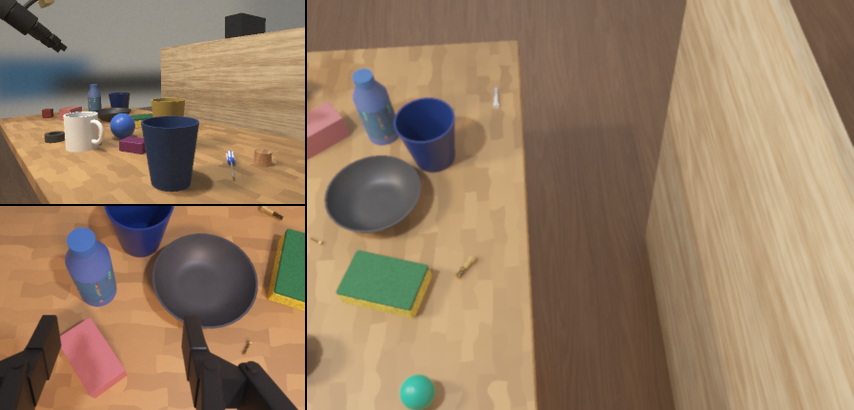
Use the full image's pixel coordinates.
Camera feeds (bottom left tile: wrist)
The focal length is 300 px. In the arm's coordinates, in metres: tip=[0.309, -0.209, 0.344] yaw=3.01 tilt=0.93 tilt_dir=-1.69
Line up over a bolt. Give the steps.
Bolt: pixel (247, 348)
Going straight down, the gripper lands at: (135, 389)
Error right in the image ≈ 0.145 m
Error up in the image ≈ 0.051 m
Image right, in the arm's axes = (cos(yaw), sin(yaw)) = (cos(3.01), sin(3.01)) = (-0.991, 0.131)
Image up, in the arm's axes = (-sin(yaw), cos(yaw)) = (-0.131, -0.991)
Move = error right × image right + error up × image up = 0.145 × (-0.991, 0.131) + 0.051 × (-0.131, -0.991) = (-0.150, -0.032) m
New position = tip + move = (0.309, -0.209) + (-0.150, -0.032) = (0.159, -0.241) m
Distance to move = √((-0.150)² + (-0.032)²) = 0.153 m
Lined up to begin with (within 0.02 m)? 0.153 ≥ 0.02, so no
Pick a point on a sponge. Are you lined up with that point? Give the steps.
Sponge: pixel (302, 271)
Going straight down, the gripper lands at: (135, 389)
Error right in the image ≈ 0.225 m
Error up in the image ≈ 0.149 m
Image right, in the arm's axes = (cos(yaw), sin(yaw)) = (cos(3.01), sin(3.01)) = (-0.991, 0.131)
Image up, in the arm's axes = (-sin(yaw), cos(yaw)) = (-0.131, -0.991)
Move = error right × image right + error up × image up = 0.225 × (-0.991, 0.131) + 0.149 × (-0.131, -0.991) = (-0.242, -0.118) m
New position = tip + move = (0.309, -0.209) + (-0.242, -0.118) = (0.067, -0.327) m
Distance to move = √((-0.242)² + (-0.118)²) = 0.269 m
Lined up (within 0.02 m)? 0.269 ≥ 0.02, so no
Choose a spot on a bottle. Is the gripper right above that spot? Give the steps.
Bottle: pixel (90, 267)
Going straight down, the gripper lands at: (135, 389)
Error right in the image ≈ -0.049 m
Error up in the image ≈ 0.117 m
Image right, in the arm's axes = (cos(yaw), sin(yaw)) = (cos(3.01), sin(3.01)) = (-0.991, 0.131)
Image up, in the arm's axes = (-sin(yaw), cos(yaw)) = (-0.131, -0.991)
Move = error right × image right + error up × image up = -0.049 × (-0.991, 0.131) + 0.117 × (-0.131, -0.991) = (0.033, -0.122) m
New position = tip + move = (0.309, -0.209) + (0.033, -0.122) = (0.342, -0.331) m
Distance to move = √(0.033² + (-0.122)²) = 0.126 m
Lined up (within 0.02 m)? 0.126 ≥ 0.02, so no
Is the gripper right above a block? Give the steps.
Block: pixel (92, 358)
Going straight down, the gripper lands at: (135, 389)
Error right in the image ≈ -0.049 m
Error up in the image ≈ 0.030 m
Image right, in the arm's axes = (cos(yaw), sin(yaw)) = (cos(3.01), sin(3.01)) = (-0.991, 0.131)
Image up, in the arm's axes = (-sin(yaw), cos(yaw)) = (-0.131, -0.991)
Move = error right × image right + error up × image up = -0.049 × (-0.991, 0.131) + 0.030 × (-0.131, -0.991) = (0.045, -0.036) m
New position = tip + move = (0.309, -0.209) + (0.045, -0.036) = (0.354, -0.245) m
Distance to move = √(0.045² + (-0.036)²) = 0.058 m
Lined up (within 0.02 m)? 0.058 ≥ 0.02, so no
